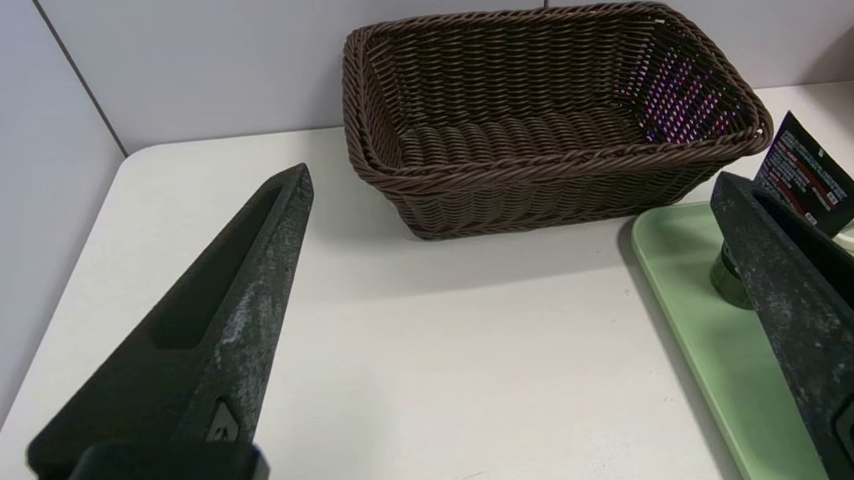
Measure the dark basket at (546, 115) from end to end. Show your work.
Actual span ~ 29.6 cm
Edges: (345, 136), (755, 94)
Span in pixels = sqrt((755 - 345)**2 + (136 - 94)**2) = 412 px
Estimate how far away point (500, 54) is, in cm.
48.3
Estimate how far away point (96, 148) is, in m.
0.469
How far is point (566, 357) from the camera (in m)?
0.355
